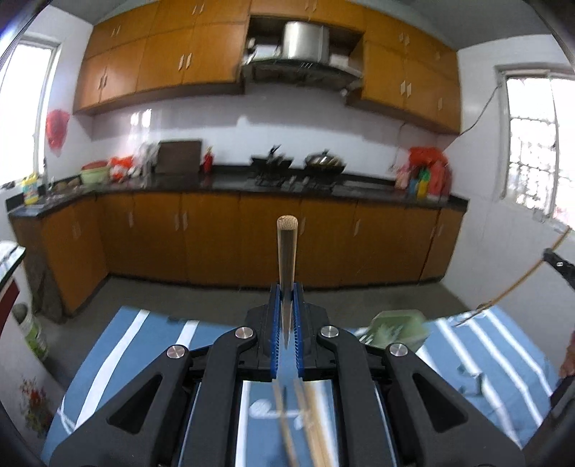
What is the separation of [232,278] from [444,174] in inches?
80.02

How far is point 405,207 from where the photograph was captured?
1.478 metres

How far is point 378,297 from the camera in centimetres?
161.8

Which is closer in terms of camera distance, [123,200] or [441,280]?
[123,200]

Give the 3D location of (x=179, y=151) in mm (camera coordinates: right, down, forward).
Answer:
(-906, -697, 1631)

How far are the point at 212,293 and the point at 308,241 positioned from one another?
791 millimetres

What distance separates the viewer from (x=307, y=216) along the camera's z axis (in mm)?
1421

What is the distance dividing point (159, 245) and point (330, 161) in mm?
1349

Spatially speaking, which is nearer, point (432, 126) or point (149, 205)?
point (149, 205)

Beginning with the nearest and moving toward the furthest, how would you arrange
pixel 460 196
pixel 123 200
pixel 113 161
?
pixel 123 200 < pixel 113 161 < pixel 460 196

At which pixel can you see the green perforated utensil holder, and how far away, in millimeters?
[397, 329], 332 millimeters

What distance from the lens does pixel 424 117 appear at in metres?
1.430

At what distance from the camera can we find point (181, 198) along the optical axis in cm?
128.0

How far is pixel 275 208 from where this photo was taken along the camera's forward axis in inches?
54.34

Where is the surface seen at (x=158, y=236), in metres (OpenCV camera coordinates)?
(-0.882, 0.019, 1.347)

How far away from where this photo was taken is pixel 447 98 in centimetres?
135.5

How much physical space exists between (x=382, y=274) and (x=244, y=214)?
1.186 m

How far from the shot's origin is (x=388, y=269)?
1.661m

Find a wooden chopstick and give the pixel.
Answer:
(286,259)

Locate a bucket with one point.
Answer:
[32, 334]
